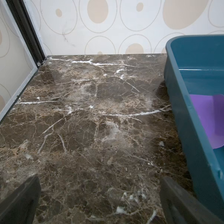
The end effector points straight at the storage box seen at (196, 140) after shifting 95 millimeters right and 10 millimeters up.
Measured along the approach axis, the fingertips are short of the storage box seen at (196, 140) by 35 millimeters.
